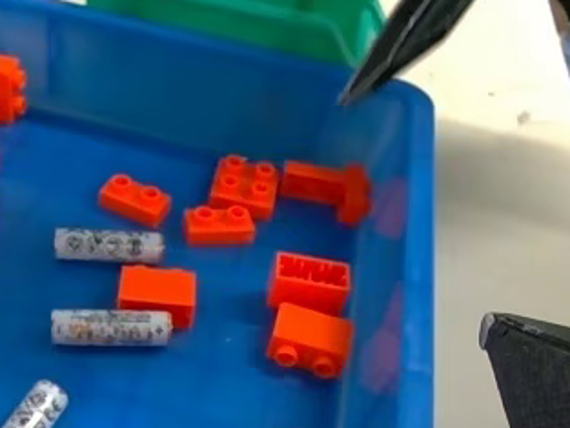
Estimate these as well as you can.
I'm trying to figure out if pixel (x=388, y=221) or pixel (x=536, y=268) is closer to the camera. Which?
pixel (x=388, y=221)
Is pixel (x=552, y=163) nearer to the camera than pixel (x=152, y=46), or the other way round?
pixel (x=152, y=46)
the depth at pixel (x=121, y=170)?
approx. 0.356 m
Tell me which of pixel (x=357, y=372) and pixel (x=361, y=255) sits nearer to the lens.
pixel (x=357, y=372)
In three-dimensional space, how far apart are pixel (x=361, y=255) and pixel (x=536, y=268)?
approx. 0.106 m
